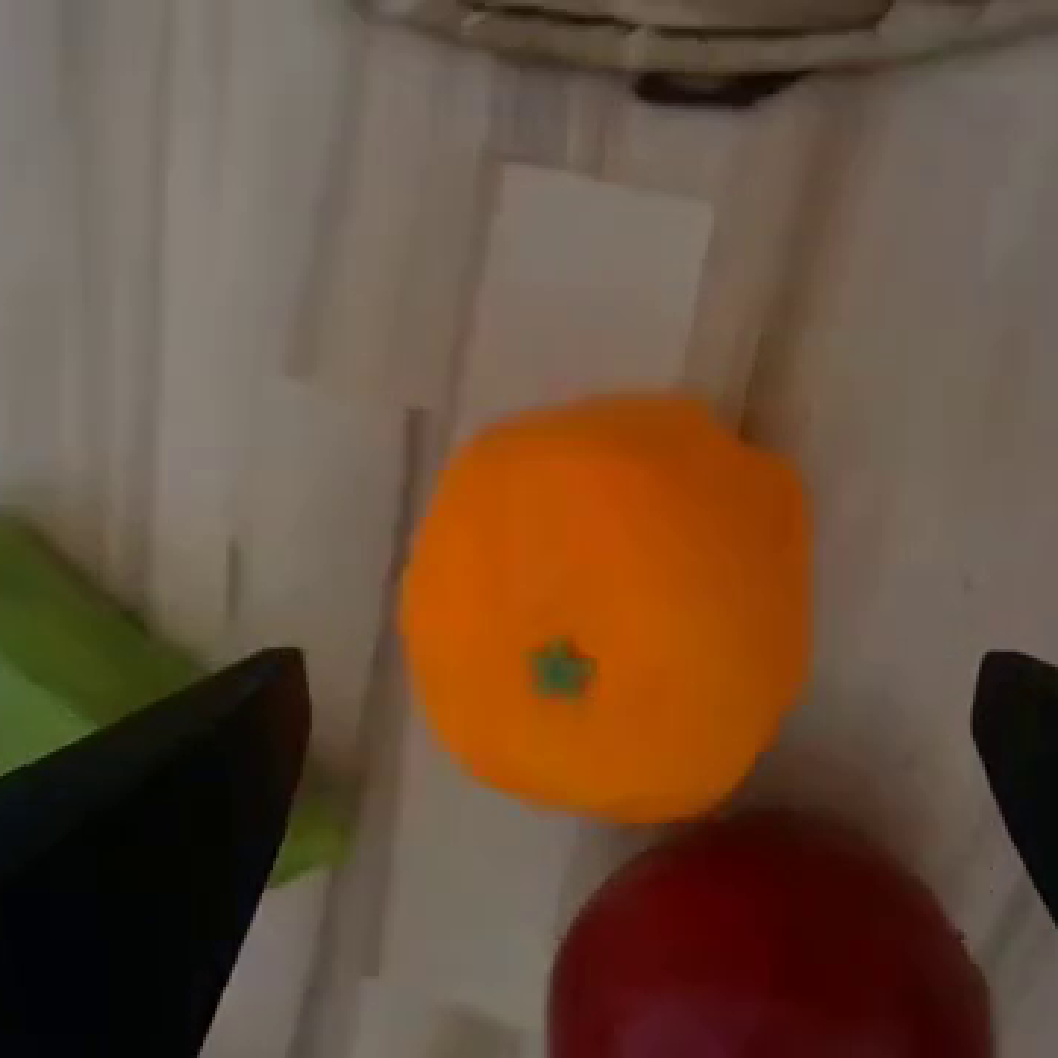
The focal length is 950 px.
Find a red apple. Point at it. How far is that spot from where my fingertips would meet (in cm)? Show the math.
Where the fingertips would meet: pixel (662, 704), depth ≈ 11.0 cm
Red apple: pixel (759, 944), depth ≈ 15.2 cm
Forward = object depth − fingertip depth = 15.2 − 11.0 = 4.2 cm
Right of the fingertips ≈ 2.0 cm
Down from the fingertips ≈ 4.6 cm
Distance = √(forward² + right² + down²) = √(4.2² + 2.0² + 4.6²) = 6.5 cm
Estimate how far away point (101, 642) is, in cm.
21.1
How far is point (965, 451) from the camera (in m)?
0.171
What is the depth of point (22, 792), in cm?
7.0
